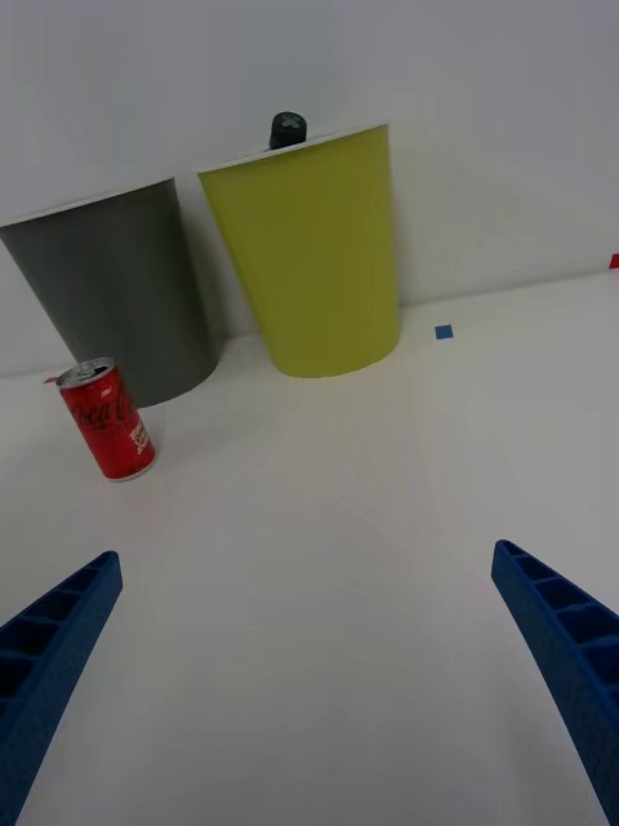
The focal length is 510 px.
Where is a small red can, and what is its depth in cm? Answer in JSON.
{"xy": [97, 396], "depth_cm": 42.4}
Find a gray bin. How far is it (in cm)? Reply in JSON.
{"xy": [128, 279], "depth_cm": 52.1}
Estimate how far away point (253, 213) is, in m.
0.466
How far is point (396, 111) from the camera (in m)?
0.568
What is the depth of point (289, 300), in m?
0.517
